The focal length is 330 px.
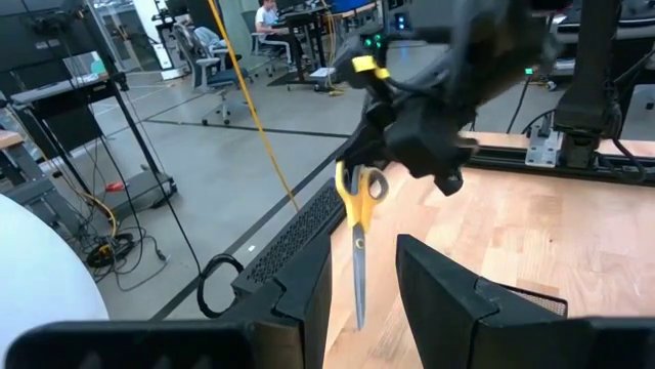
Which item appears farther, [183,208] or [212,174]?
[212,174]

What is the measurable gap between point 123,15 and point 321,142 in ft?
16.550

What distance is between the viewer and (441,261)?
8.3 cm

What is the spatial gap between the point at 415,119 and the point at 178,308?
180.0 cm

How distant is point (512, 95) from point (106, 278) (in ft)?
11.935

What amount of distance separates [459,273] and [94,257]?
265.8 cm

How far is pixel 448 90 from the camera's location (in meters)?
0.271

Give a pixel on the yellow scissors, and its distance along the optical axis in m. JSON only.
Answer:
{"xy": [358, 219], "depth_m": 0.344}

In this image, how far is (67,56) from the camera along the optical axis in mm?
2046

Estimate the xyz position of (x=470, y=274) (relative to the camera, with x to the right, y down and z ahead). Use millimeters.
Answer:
(32, 20, 76)

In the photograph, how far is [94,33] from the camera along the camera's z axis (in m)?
2.039

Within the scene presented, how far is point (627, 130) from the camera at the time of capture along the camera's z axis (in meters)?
2.281

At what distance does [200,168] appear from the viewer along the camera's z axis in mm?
3099

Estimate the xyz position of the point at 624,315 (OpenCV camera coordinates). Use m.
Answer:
(0.346, 0.149, 0.385)

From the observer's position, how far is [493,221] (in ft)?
1.826

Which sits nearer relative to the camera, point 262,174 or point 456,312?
point 456,312

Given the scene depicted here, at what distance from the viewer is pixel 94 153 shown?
3629mm

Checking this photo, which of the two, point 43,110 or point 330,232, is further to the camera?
point 43,110
